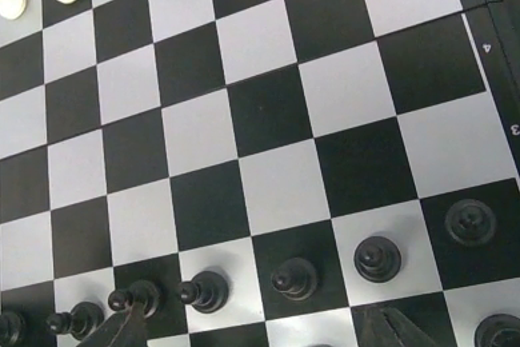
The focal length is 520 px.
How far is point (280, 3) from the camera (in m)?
0.219
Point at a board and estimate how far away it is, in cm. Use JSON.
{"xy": [294, 88], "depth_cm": 20.8}
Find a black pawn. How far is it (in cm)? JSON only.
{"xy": [294, 278], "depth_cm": 18.3}
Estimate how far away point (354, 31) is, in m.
0.204
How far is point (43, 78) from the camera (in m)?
0.260
